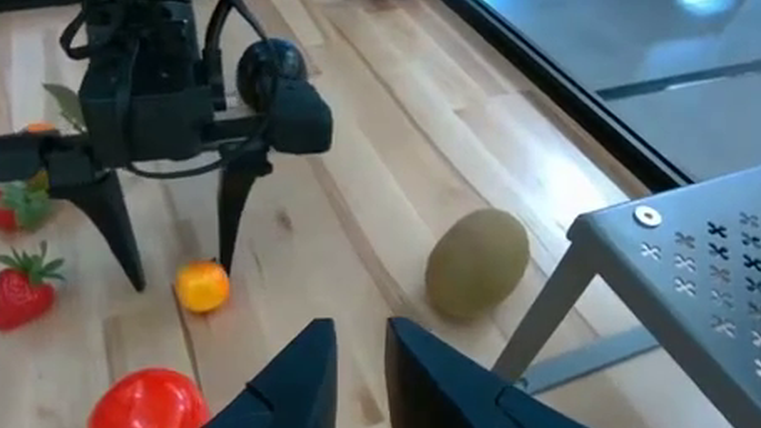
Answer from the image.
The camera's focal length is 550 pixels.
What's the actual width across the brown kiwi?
4.9 cm

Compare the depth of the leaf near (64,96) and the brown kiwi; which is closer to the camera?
the brown kiwi

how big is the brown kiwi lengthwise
7.0 cm

